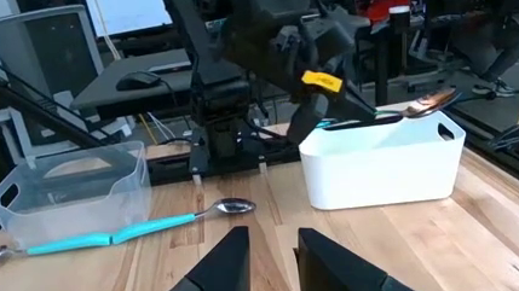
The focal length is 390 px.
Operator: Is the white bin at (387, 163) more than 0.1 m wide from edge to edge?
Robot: Yes.
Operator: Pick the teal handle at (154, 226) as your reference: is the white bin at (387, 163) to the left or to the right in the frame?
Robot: Right.
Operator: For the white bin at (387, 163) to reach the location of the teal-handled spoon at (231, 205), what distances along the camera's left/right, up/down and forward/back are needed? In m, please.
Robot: 0.186 m left; 0.056 m down; 0.077 m forward.
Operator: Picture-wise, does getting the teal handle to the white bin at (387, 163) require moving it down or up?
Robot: Up.
